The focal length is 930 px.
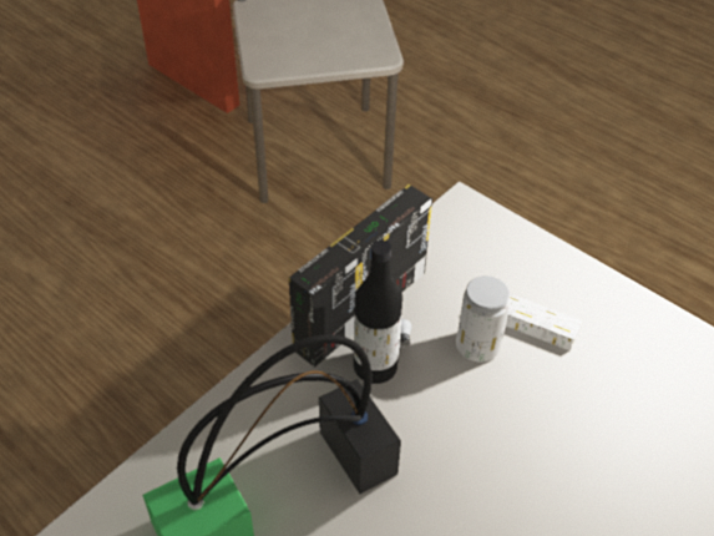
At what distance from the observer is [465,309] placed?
1.54 m

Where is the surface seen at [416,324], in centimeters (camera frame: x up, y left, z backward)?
(-10.1, -10.6, -166.9)

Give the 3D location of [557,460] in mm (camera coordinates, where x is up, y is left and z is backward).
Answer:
(-305, -317, -1494)

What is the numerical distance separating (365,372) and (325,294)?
0.20 metres

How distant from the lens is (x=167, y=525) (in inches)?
51.42

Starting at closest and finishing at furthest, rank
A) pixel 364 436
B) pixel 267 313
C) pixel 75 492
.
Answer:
pixel 364 436, pixel 75 492, pixel 267 313

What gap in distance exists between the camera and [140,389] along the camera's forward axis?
2.35 metres

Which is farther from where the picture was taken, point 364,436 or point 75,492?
point 75,492

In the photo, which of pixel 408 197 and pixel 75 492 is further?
pixel 75 492

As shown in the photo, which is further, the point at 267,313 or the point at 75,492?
the point at 267,313

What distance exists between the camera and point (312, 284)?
1.47 meters

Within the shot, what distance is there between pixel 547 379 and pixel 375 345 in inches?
12.34

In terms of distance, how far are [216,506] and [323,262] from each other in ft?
1.38

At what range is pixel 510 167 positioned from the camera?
2927 mm

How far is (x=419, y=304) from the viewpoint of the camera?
1700 mm

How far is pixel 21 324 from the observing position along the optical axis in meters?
2.48

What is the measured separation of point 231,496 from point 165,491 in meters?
0.10

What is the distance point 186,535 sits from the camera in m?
1.30

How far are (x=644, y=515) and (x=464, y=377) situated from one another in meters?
0.35

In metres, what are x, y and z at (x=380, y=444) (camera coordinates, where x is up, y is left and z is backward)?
(-0.262, -0.035, -1.385)

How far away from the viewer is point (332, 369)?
5.253 feet

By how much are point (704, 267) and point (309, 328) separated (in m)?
1.55

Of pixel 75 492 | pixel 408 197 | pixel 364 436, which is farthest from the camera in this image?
pixel 75 492
